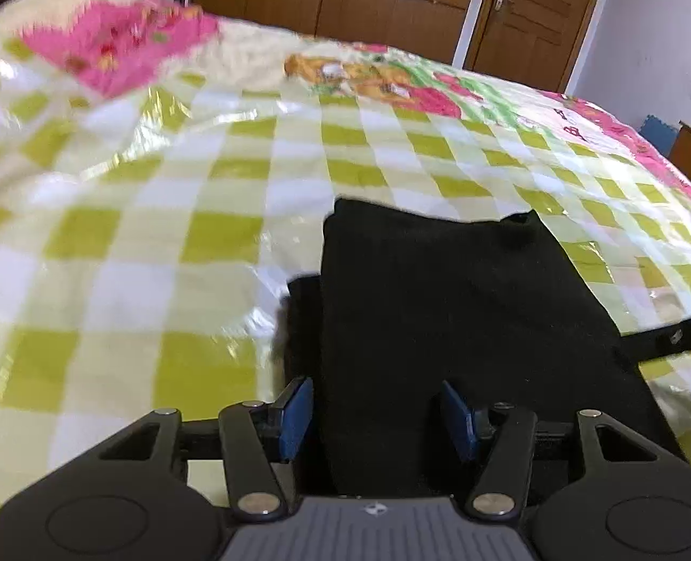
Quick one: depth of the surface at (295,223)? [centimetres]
29.5
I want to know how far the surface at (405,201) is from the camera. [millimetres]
344
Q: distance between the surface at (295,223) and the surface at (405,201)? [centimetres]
10.6
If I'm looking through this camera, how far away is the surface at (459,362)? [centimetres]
15.6
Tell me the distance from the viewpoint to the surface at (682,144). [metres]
1.223
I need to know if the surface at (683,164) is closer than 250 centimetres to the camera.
yes
